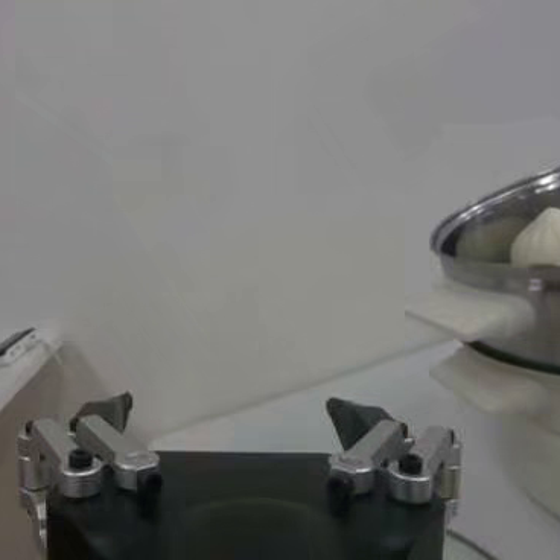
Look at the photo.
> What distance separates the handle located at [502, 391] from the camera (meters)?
0.342
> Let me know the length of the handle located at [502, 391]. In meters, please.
0.081
